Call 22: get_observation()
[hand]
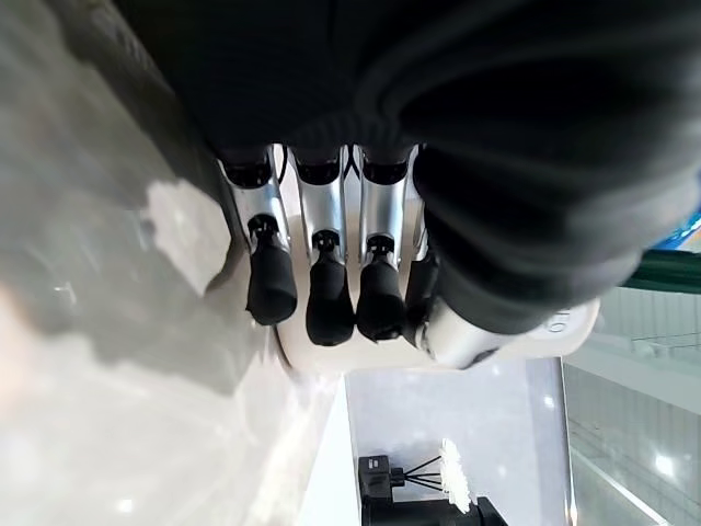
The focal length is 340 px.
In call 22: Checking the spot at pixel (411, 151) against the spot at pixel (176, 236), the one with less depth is the spot at pixel (176, 236).
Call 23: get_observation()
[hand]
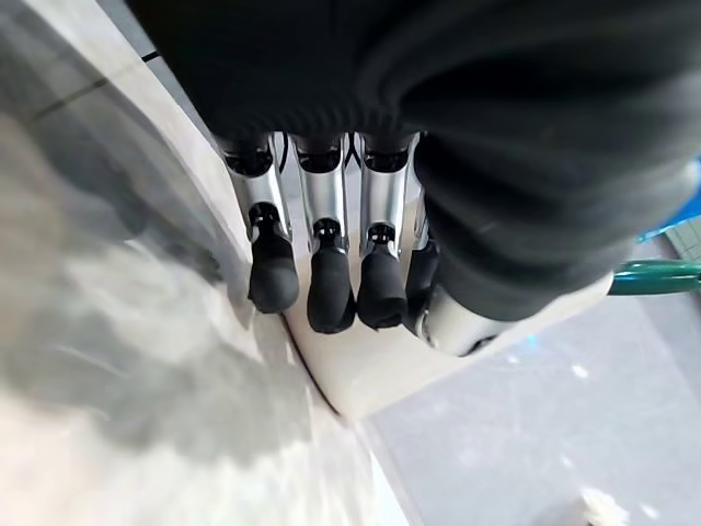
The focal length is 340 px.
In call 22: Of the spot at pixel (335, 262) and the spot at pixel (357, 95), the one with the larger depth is the spot at pixel (335, 262).
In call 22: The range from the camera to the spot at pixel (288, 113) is 70 mm.
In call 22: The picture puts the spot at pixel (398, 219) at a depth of 128 mm.
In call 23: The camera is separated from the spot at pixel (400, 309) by 120 mm.
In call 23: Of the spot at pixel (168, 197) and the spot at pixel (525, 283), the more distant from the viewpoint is the spot at pixel (168, 197).
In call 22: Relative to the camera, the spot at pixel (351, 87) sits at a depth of 60 mm.
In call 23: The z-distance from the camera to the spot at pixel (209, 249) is 119 mm.
